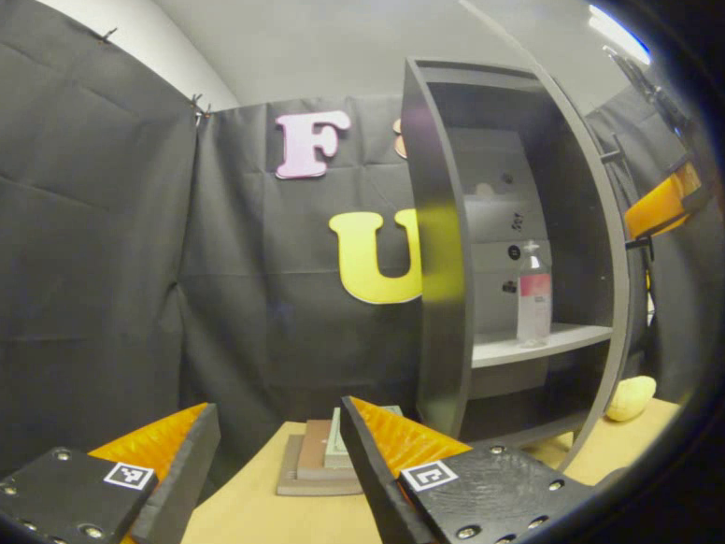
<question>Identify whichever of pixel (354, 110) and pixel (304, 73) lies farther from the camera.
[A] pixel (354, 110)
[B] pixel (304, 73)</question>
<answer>[B] pixel (304, 73)</answer>
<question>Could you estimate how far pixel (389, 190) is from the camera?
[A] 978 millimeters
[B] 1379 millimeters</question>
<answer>[A] 978 millimeters</answer>
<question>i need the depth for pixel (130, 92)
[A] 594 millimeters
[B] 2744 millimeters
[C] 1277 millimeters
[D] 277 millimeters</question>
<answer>[A] 594 millimeters</answer>
